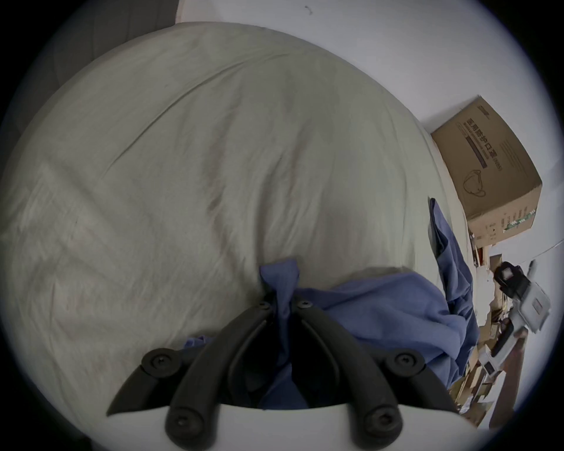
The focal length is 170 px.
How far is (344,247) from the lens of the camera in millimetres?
112

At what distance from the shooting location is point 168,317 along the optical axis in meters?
0.062

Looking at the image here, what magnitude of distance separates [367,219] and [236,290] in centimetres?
11.4

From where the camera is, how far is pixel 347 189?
131 mm

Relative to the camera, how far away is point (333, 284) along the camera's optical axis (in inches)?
3.95

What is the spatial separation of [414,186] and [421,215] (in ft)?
0.159

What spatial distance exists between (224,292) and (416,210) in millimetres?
241

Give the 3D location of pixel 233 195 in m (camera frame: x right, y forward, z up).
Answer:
(-0.029, 0.094, 0.018)

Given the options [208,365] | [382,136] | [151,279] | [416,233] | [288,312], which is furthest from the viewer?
[382,136]

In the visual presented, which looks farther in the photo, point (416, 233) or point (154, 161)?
point (416, 233)

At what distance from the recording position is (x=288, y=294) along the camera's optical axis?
8.9cm

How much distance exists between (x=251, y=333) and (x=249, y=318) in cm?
1.0

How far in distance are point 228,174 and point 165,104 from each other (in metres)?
0.099

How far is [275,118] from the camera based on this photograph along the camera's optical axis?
12.9cm

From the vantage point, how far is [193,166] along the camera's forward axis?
0.296ft

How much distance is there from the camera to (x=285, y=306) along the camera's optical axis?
8.8 centimetres

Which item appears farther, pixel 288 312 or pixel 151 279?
pixel 288 312

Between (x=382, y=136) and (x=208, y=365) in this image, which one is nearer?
(x=208, y=365)

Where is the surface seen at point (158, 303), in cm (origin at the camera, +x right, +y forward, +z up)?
(-6.1, 6.2, -3.8)

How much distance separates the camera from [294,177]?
0.114m

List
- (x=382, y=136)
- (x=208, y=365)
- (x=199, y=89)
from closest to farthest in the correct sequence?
(x=208, y=365), (x=199, y=89), (x=382, y=136)

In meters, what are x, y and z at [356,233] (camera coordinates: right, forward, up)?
(0.056, 0.119, -0.006)

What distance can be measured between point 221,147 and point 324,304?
0.415ft
